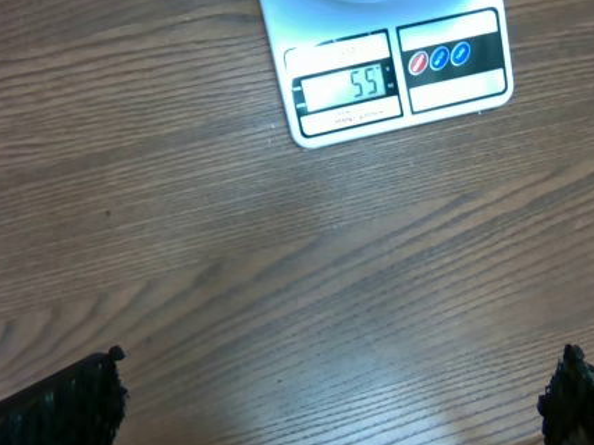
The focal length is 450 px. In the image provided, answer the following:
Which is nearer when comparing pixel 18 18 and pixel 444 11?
pixel 444 11

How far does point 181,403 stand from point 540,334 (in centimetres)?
26.6

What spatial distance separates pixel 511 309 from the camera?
0.32m

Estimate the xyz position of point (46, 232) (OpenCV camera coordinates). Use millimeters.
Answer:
(-164, 7, 316)

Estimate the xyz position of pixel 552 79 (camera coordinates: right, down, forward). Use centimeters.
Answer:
(18.2, -10.2, 30.2)

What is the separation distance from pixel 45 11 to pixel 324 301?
0.858 ft

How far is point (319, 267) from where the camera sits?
31.7cm

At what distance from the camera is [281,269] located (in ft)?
1.04

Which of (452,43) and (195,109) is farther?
(195,109)

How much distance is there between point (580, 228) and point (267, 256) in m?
0.23

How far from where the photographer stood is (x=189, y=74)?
0.30 meters

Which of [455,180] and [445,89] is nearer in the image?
[445,89]

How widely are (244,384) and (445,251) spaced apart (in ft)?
0.56

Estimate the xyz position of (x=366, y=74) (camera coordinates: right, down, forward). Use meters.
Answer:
(0.045, -0.095, 0.286)

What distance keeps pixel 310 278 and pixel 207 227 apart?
0.08 m

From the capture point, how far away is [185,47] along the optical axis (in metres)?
0.30

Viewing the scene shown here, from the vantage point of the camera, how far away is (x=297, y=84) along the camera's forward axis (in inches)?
11.32

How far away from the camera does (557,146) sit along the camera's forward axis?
30.7 centimetres

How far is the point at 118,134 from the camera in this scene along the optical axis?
1.014 ft

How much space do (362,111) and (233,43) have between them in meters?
0.10

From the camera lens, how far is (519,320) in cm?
32.0
